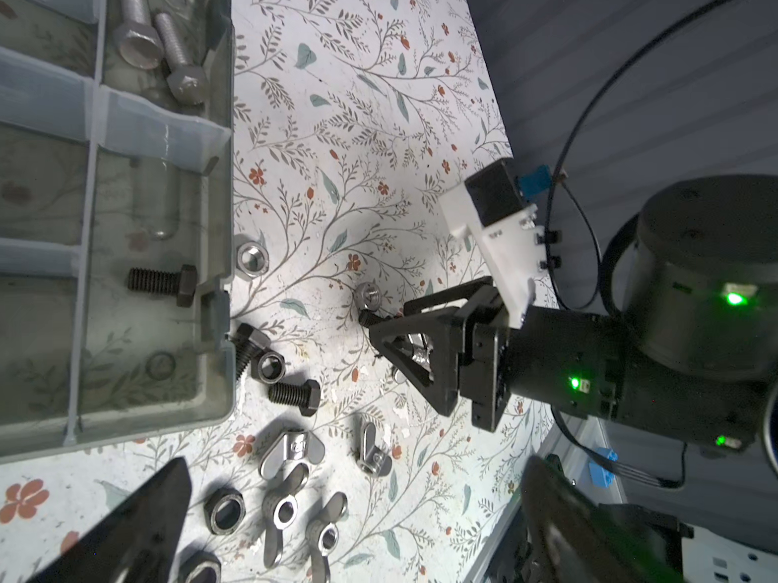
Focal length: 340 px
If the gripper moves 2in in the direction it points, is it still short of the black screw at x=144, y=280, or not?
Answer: Yes
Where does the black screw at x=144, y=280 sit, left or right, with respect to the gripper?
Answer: With respect to the fingers, the black screw at x=144, y=280 is located on the left.
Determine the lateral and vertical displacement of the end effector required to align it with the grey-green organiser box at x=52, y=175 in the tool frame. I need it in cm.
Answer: In the end effector's frame, pointing the fingers straight at the grey-green organiser box at x=52, y=175 calls for a shift of 16.2cm to the left and 5.7cm up.
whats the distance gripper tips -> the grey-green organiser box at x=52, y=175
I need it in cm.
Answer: Measured at the fingertips, my distance to the grey-green organiser box at x=52, y=175 is 21.4cm.
